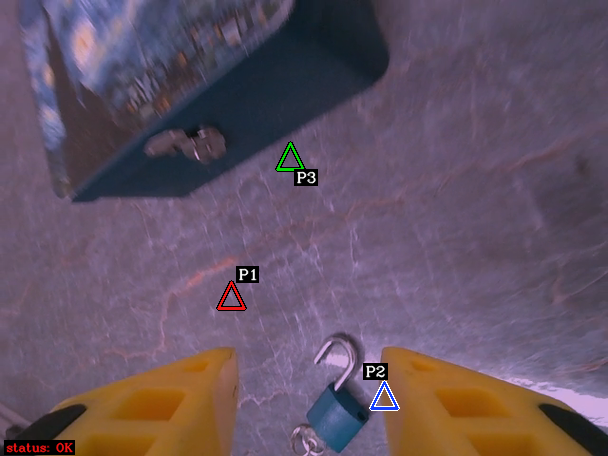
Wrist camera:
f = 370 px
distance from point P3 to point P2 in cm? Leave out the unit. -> 13.8
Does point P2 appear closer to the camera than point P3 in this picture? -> Yes.
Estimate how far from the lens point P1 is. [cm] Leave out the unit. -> 23.1
